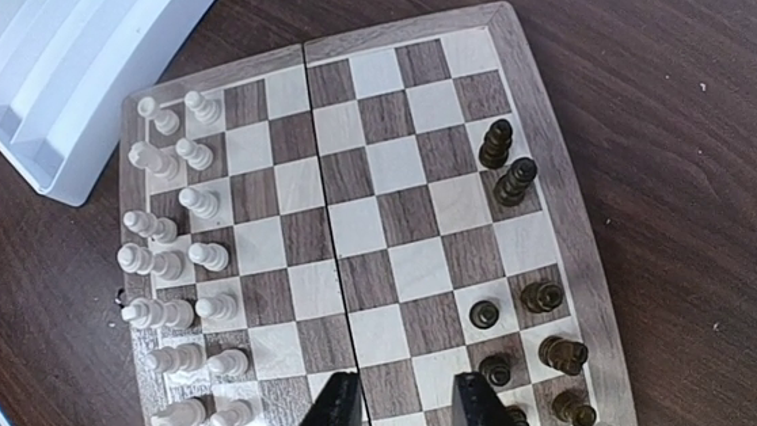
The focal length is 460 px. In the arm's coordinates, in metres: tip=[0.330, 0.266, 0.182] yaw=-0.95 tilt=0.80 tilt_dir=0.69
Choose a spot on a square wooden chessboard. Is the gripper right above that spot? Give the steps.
Square wooden chessboard: pixel (362, 229)
Going straight down, the gripper lands at: (427, 355)
Offset right in the image ≈ -0.034 m
Offset up in the image ≈ 0.068 m
Image right, in the arm's axes = (cos(yaw), sin(yaw)) = (cos(-0.95), sin(-0.95)) = (0.582, -0.813)
Image up, in the arm's axes = (-sin(yaw), cos(yaw)) = (0.813, 0.582)
Move = offset right * image right + offset up * image up = -0.034 * (0.582, -0.813) + 0.068 * (0.813, 0.582) = (0.035, 0.067) m
Target = tip + move = (0.330, 0.266) + (0.035, 0.067) = (0.365, 0.333) m
Distance to move = sqrt(0.035^2 + 0.067^2) = 0.076 m
Lined up (within 0.02 m)? 0.076 >= 0.02, so no
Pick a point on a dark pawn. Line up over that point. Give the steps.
Dark pawn: pixel (495, 145)
Going straight down, the gripper lands at: (427, 355)
Offset right in the image ≈ 0.039 m
Offset up in the image ≈ 0.103 m
Image right, in the arm's axes = (cos(yaw), sin(yaw)) = (cos(-0.95), sin(-0.95)) = (0.582, -0.813)
Image up, in the arm's axes = (-sin(yaw), cos(yaw)) = (0.813, 0.582)
Move = offset right * image right + offset up * image up = 0.039 * (0.582, -0.813) + 0.103 * (0.813, 0.582) = (0.106, 0.028) m
Target = tip + move = (0.330, 0.266) + (0.106, 0.028) = (0.436, 0.294) m
Distance to move = sqrt(0.106^2 + 0.028^2) = 0.110 m
Lined up to begin with (within 0.02 m)? 0.110 >= 0.02, so no
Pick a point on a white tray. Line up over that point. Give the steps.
White tray: pixel (91, 44)
Going straight down, the gripper lands at: (427, 355)
Offset right in the image ≈ -0.277 m
Offset up in the image ≈ 0.226 m
Image right, in the arm's axes = (cos(yaw), sin(yaw)) = (cos(-0.95), sin(-0.95)) = (0.582, -0.813)
Image up, in the arm's axes = (-sin(yaw), cos(yaw)) = (0.813, 0.582)
Move = offset right * image right + offset up * image up = -0.277 * (0.582, -0.813) + 0.226 * (0.813, 0.582) = (0.023, 0.357) m
Target = tip + move = (0.330, 0.266) + (0.023, 0.357) = (0.353, 0.623) m
Distance to move = sqrt(0.023^2 + 0.357^2) = 0.358 m
Lined up to begin with (within 0.02 m)? 0.358 >= 0.02, so no
